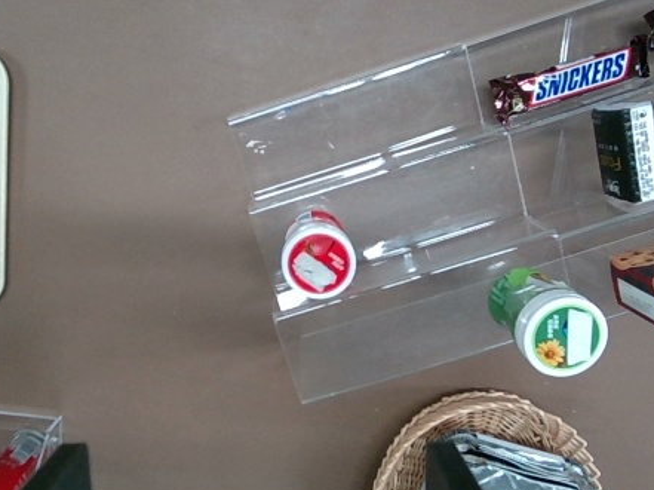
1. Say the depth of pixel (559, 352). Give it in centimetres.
36.5cm or so.
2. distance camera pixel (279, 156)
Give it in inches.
About 21.5in.
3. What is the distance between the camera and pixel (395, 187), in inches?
Around 21.9in.
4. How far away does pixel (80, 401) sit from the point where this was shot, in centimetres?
Close to 59.9cm.
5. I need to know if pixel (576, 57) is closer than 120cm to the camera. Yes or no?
Yes.
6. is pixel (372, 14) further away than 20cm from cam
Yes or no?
Yes.
